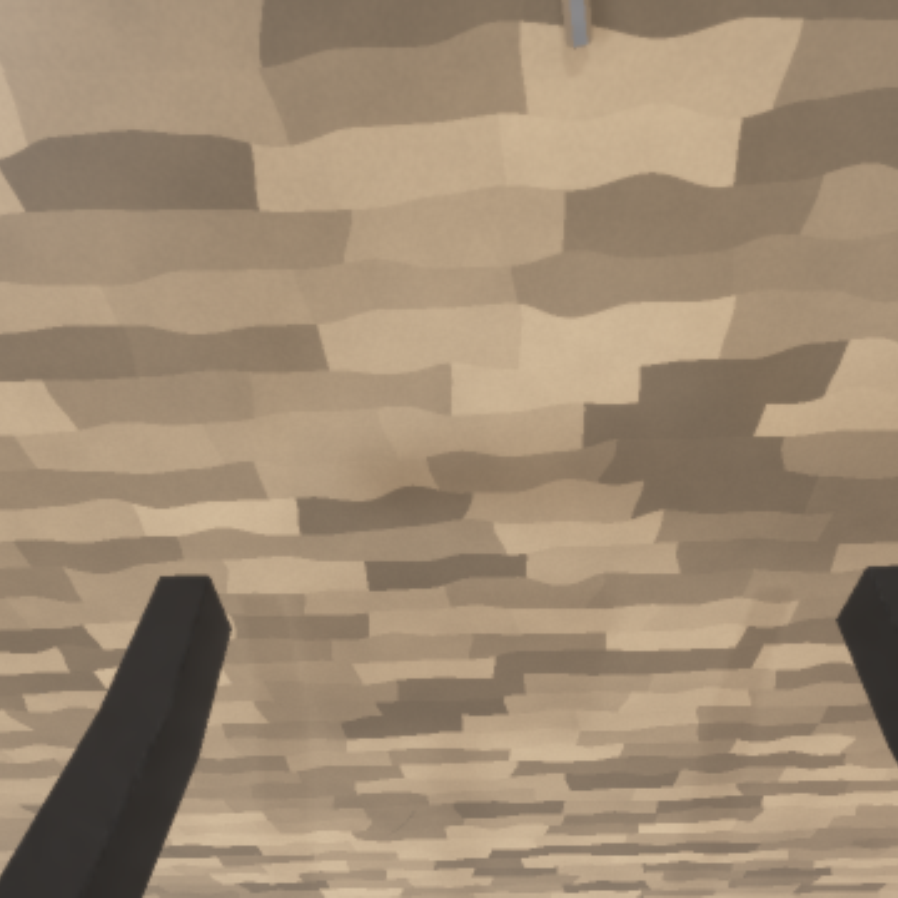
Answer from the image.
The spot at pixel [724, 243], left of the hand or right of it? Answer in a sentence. The spot at pixel [724, 243] is positioned to the gripper's right.
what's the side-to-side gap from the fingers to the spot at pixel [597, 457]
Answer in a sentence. The horizontal offset in the image from the tool tip to the spot at pixel [597, 457] is 0.5 in right.
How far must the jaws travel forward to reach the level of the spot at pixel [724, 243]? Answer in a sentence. Measured along the approach axis, the fingertips are short of the spot at pixel [724, 243] by 1.1 in.
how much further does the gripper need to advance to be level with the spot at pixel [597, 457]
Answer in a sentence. Looking down the gripper's axis, the fingertips are behind the spot at pixel [597, 457] by 1.0 in.
